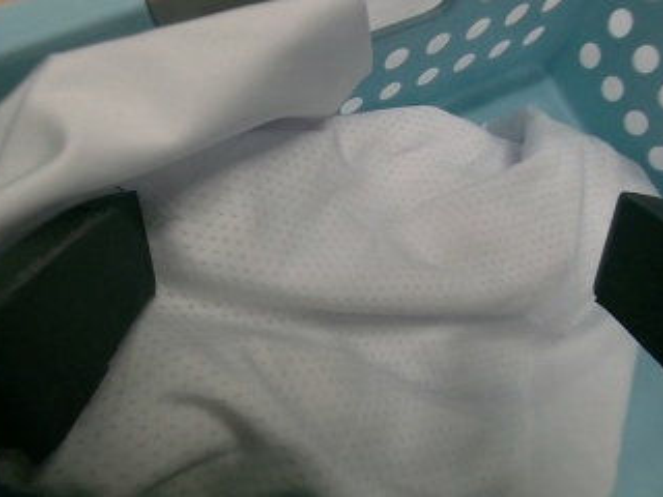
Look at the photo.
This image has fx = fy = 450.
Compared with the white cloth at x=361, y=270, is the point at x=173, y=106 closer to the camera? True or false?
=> true
